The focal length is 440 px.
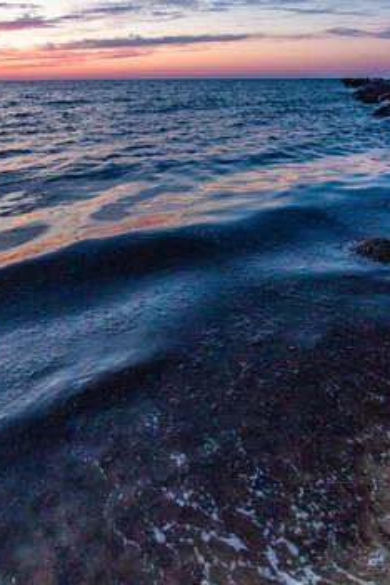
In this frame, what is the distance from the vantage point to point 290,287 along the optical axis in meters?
6.73

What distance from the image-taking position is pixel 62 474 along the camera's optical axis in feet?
11.8

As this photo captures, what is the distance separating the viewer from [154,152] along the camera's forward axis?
63.3 ft

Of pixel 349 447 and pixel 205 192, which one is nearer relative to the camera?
pixel 349 447

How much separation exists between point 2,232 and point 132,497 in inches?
296

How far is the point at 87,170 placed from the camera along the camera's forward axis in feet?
50.9

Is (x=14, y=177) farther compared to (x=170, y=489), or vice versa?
(x=14, y=177)

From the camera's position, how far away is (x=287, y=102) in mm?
55433

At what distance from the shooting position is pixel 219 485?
3486 mm

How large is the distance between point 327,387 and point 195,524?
2.00 meters

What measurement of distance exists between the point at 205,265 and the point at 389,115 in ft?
113

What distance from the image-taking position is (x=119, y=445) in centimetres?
389

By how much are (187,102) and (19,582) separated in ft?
184

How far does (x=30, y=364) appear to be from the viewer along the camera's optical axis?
5012mm

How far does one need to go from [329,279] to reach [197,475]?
14.2 ft

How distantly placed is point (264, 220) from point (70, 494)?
24.9 feet

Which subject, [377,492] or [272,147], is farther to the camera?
[272,147]

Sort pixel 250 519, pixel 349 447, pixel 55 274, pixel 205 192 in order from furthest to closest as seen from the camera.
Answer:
pixel 205 192, pixel 55 274, pixel 349 447, pixel 250 519

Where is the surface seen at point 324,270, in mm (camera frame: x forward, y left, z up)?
(7355, -2112, 369)

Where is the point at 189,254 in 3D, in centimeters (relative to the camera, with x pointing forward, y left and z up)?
(812, 12, 72)

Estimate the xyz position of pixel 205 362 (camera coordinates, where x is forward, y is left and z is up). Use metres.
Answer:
(4.96, -0.11, -0.77)

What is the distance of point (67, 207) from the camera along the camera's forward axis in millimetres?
11166

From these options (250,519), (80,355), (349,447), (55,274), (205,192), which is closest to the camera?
(250,519)
